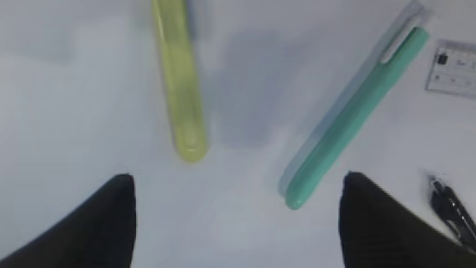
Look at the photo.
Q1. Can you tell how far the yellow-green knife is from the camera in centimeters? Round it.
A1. 19 cm

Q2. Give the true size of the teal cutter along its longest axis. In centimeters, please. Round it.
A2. 12 cm

